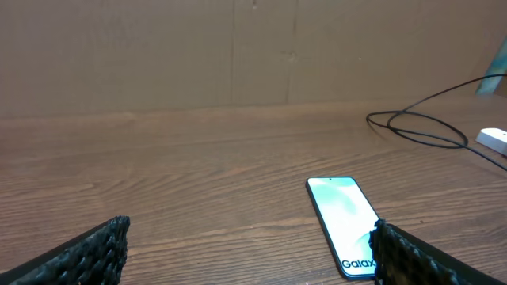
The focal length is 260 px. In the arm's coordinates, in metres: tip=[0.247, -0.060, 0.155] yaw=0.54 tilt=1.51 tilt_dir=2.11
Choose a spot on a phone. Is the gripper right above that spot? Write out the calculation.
Phone: at (347, 216)
Going straight down, the gripper lands: below the image
Offset right in the image ≈ 0.128 m
Offset up in the image ≈ 0.169 m
Image right, in the arm's axes = (cos(yaw), sin(yaw)) = (cos(0.54), sin(0.54)) = (0.858, 0.514)
Image up, in the arm's axes = (-sin(yaw), cos(yaw)) = (-0.514, 0.858)
Move = offset right × image right + offset up × image up = 0.128 × (0.858, 0.514) + 0.169 × (-0.514, 0.858) = (0.023, 0.211) m
New position = tip + move = (0.247, -0.060) + (0.023, 0.211) = (0.270, 0.151) m
Distance to move = √(0.023² + 0.211²) = 0.212 m
Lined up (within 0.02 m)? 0.212 ≥ 0.02, so no
